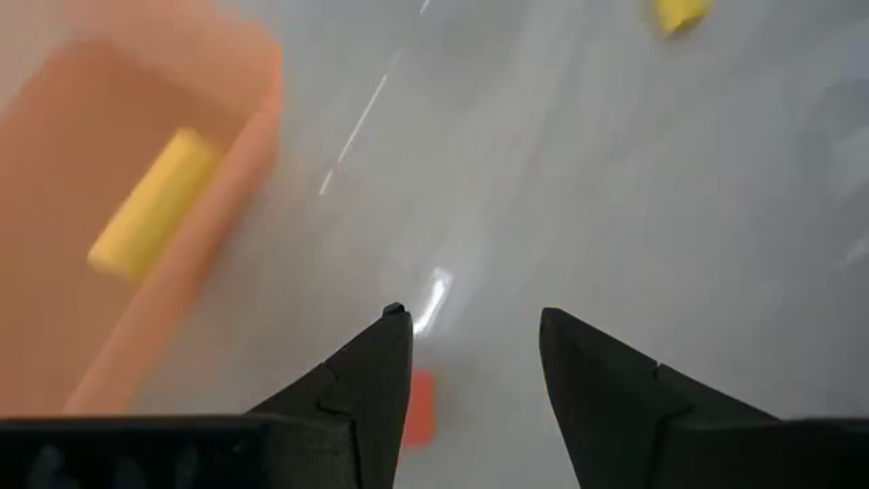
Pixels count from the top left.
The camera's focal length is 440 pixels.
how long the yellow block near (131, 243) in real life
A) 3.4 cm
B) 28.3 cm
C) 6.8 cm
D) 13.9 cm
C
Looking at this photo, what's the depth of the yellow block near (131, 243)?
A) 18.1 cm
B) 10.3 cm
A
